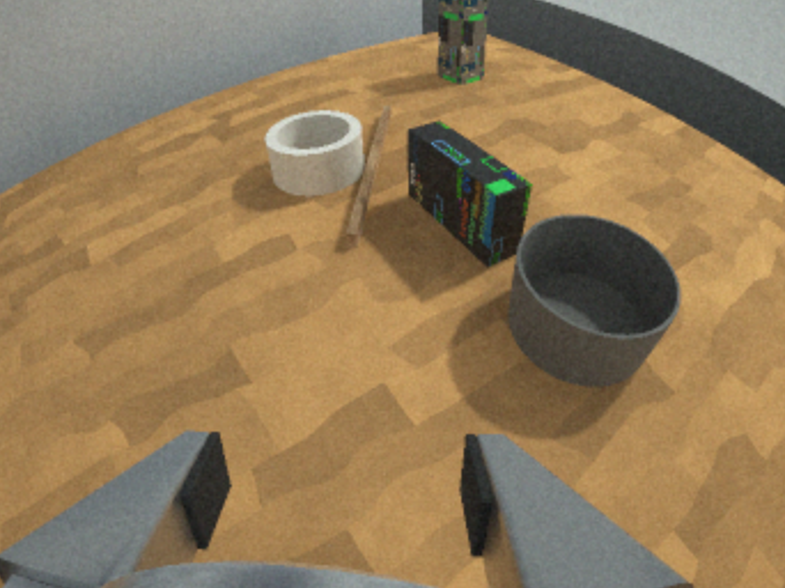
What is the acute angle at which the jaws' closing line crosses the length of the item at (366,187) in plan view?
83 degrees.
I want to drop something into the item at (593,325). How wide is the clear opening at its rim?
115 mm.
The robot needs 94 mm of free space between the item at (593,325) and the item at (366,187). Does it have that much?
Yep.
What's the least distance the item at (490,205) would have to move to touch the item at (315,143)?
59 mm.
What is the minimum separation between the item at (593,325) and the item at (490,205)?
25 mm.
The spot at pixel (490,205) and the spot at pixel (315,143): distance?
251 mm.
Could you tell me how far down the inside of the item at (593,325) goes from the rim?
56 mm.
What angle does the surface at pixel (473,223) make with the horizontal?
90 degrees.
